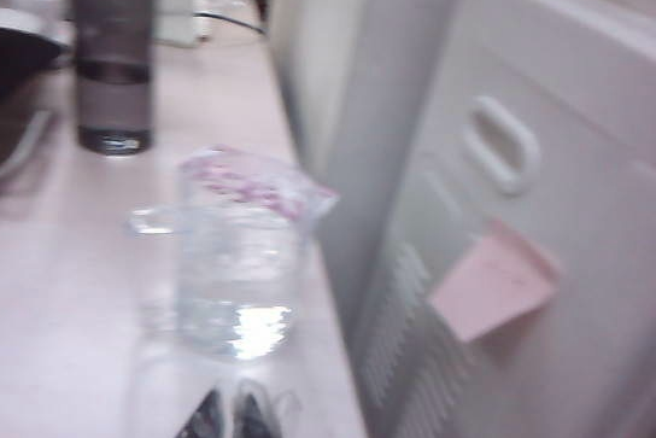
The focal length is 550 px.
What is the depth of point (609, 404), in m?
0.272
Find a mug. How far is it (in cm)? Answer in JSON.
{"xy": [239, 255], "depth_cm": 27.4}
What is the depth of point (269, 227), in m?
0.270
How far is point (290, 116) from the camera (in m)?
0.769
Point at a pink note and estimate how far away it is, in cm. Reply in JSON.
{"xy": [492, 278], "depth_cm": 34.9}
